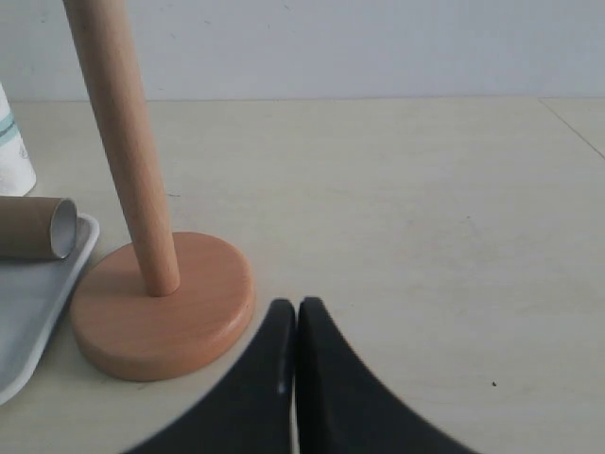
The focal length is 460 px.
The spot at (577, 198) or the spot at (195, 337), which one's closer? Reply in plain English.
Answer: It looks like the spot at (195, 337) is nearer.
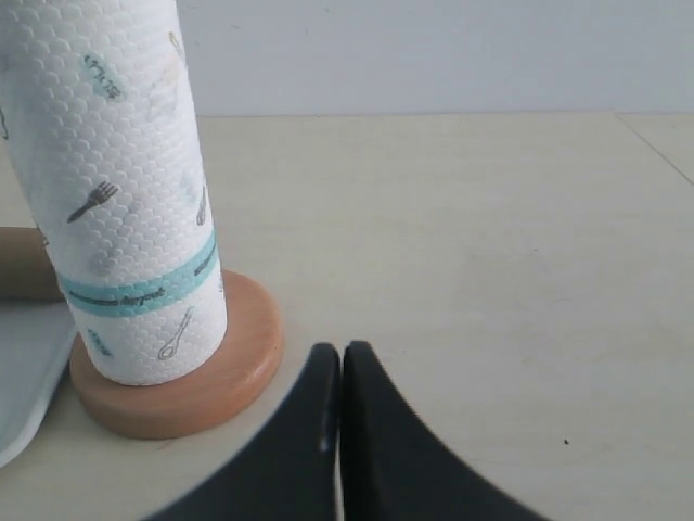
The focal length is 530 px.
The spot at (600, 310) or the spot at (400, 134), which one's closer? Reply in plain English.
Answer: It looks like the spot at (600, 310) is nearer.
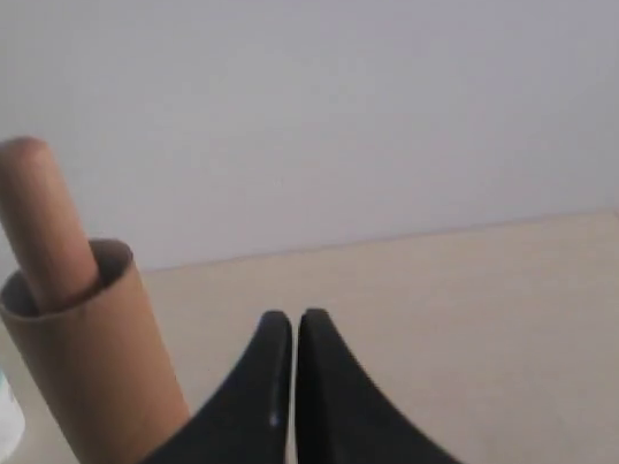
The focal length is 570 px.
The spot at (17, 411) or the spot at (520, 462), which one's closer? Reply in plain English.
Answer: It looks like the spot at (520, 462) is nearer.
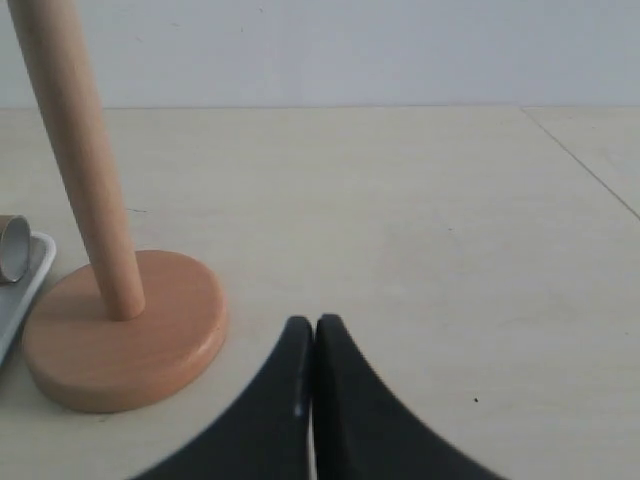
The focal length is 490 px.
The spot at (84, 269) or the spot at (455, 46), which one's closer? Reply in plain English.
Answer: It looks like the spot at (84, 269) is nearer.
